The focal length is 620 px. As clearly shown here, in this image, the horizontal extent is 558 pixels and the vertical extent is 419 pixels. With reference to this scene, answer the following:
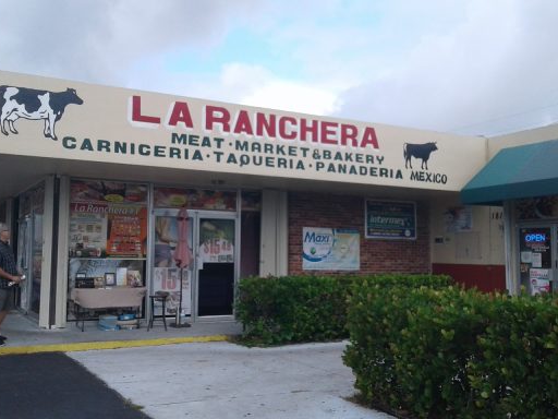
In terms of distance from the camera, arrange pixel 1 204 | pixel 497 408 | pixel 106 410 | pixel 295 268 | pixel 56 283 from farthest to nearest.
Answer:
pixel 1 204 > pixel 295 268 > pixel 56 283 > pixel 106 410 > pixel 497 408

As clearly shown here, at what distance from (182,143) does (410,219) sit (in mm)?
7340

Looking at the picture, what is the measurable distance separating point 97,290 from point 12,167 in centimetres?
273

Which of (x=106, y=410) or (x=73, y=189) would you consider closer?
(x=106, y=410)

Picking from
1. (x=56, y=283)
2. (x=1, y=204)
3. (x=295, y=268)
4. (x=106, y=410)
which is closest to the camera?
(x=106, y=410)

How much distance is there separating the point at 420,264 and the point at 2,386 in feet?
37.2

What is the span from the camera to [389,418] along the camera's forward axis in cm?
610

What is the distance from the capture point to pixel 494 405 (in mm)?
5013

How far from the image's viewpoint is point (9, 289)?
10078mm

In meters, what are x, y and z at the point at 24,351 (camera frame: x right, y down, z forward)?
(-3.97, 2.22, 9.72)

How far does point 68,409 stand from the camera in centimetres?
639

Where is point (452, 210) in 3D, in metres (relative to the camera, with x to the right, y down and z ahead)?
(4.43, 0.01, 15.85)

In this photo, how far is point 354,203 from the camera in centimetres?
1536

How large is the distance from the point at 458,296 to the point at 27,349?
22.6 feet

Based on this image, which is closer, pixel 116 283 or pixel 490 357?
pixel 490 357

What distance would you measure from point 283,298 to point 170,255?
3.35 metres

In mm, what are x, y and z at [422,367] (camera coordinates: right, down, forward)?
(1314, 1444, 5705)

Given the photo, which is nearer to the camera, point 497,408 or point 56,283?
point 497,408

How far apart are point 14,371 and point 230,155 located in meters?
5.27

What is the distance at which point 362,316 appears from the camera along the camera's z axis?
6764 millimetres

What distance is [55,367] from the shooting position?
8.61 meters

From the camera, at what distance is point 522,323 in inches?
189

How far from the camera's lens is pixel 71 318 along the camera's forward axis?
1218 cm
